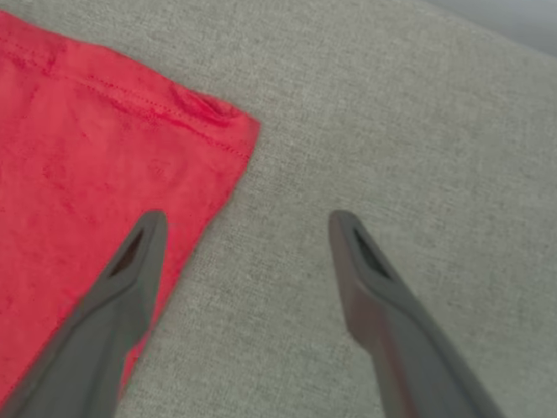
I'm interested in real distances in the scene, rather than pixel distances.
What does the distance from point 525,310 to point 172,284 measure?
0.521 feet

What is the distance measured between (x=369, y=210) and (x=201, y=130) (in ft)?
0.269

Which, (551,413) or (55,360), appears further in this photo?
(551,413)

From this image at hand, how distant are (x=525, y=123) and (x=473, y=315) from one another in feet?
0.314

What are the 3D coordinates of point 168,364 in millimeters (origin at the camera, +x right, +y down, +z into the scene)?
(-46, 64, 168)

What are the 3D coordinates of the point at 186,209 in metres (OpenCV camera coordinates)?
(-0.039, 0.000, 0.172)

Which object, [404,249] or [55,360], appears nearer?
[55,360]

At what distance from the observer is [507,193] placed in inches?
7.80

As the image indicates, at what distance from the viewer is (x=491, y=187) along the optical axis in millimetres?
197

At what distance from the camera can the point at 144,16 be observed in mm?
178

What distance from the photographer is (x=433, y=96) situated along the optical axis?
197 millimetres

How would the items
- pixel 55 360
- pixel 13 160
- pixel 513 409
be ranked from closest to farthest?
pixel 55 360 → pixel 13 160 → pixel 513 409

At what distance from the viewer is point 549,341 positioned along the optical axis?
19.6 cm

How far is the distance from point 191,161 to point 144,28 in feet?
0.213

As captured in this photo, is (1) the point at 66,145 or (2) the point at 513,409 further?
(2) the point at 513,409

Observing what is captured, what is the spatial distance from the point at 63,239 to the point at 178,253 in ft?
0.158

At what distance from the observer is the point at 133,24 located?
177 millimetres

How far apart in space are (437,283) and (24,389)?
16.8cm

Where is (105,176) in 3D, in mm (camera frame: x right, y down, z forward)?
(-73, -14, 168)

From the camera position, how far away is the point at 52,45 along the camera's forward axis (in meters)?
0.170

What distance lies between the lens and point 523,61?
209 millimetres

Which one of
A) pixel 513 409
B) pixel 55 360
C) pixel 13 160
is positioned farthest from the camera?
pixel 513 409

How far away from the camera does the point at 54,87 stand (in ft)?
0.552
